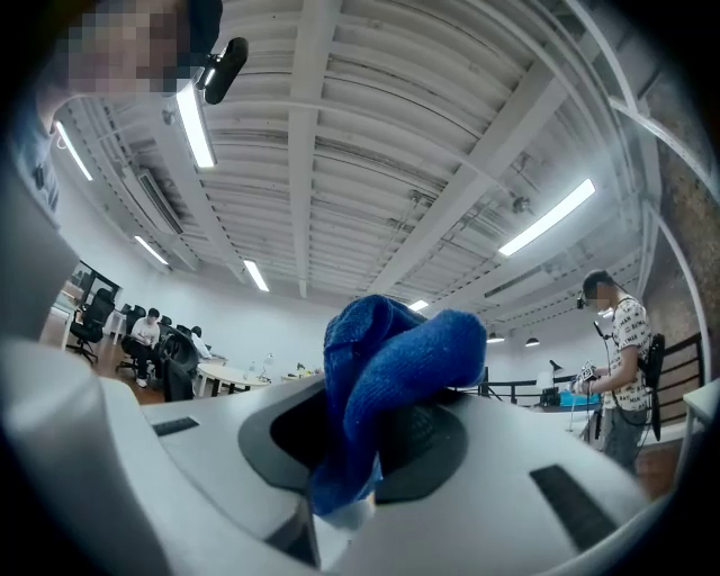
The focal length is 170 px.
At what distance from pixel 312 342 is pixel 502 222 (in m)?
3.948

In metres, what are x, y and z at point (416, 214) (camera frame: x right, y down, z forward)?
(0.695, -0.882, 1.928)

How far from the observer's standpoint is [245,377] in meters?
1.719

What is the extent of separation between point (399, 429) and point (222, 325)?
4325mm

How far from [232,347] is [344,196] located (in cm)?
360.5

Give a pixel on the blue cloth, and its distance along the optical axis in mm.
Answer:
(388, 381), 65 mm

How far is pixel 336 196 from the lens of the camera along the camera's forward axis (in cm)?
183.0

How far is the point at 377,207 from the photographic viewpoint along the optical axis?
191.9 centimetres

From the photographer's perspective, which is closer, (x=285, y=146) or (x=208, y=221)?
(x=285, y=146)

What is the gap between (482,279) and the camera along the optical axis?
2752mm

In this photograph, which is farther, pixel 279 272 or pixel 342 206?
pixel 279 272

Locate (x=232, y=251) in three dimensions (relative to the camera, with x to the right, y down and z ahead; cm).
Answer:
(-261.8, -72.5, 299.6)

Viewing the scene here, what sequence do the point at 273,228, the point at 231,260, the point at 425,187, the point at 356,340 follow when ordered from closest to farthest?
1. the point at 356,340
2. the point at 425,187
3. the point at 273,228
4. the point at 231,260

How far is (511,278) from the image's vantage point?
7.183 feet

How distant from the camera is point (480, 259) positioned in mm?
2439

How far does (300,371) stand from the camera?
3212 mm

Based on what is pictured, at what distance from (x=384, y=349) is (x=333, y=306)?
3989mm

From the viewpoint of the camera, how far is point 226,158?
1377 mm
